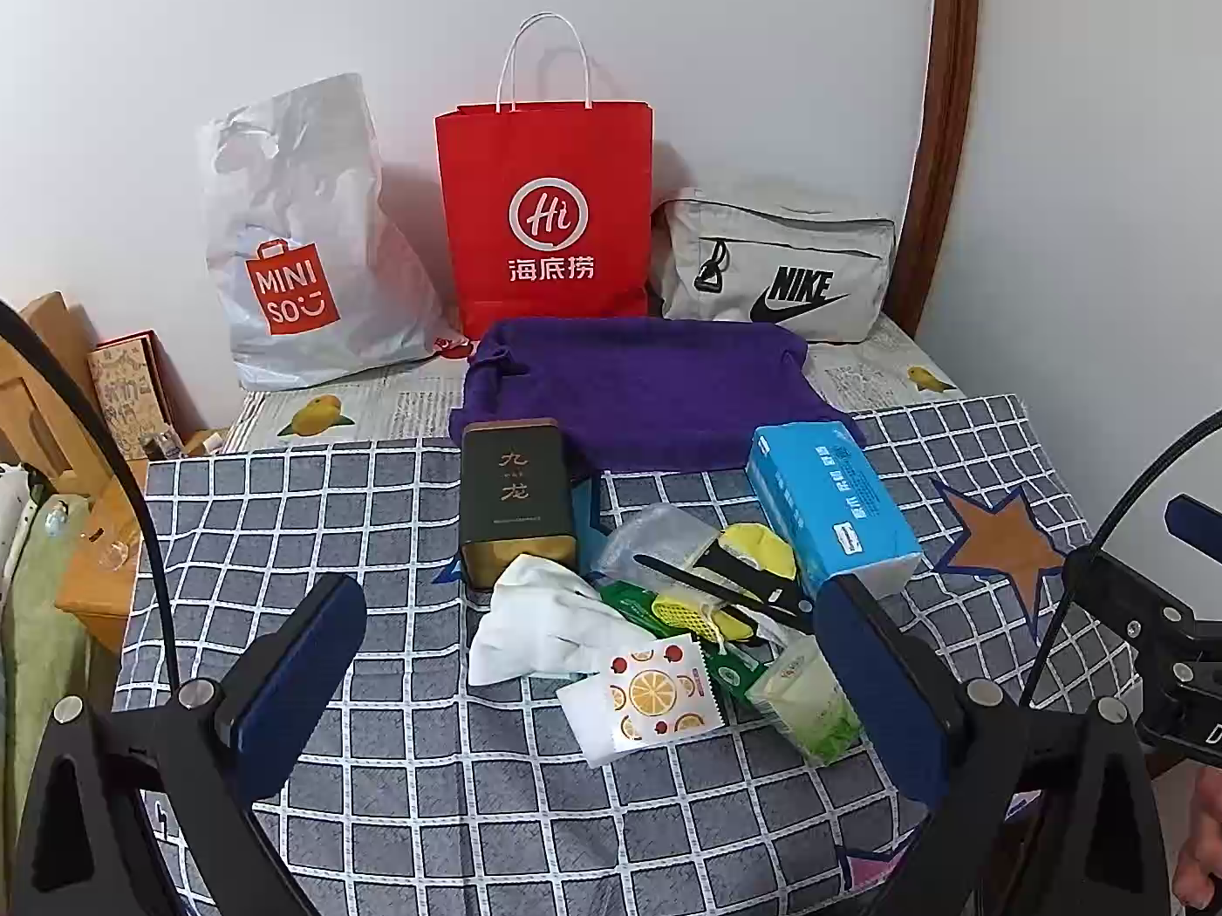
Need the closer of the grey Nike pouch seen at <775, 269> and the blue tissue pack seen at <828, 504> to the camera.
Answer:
It looks like the blue tissue pack is nearer.
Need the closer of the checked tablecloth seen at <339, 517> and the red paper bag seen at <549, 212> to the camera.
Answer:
It looks like the checked tablecloth is nearer.
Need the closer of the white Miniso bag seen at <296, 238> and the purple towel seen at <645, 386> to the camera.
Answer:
It looks like the white Miniso bag is nearer.
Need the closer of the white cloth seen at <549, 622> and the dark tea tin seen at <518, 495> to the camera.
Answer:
It looks like the white cloth is nearer.
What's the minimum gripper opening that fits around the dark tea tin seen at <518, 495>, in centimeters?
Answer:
Looks like 7.8 centimeters.
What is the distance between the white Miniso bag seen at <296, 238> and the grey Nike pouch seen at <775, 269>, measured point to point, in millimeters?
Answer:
Just about 526 millimeters.
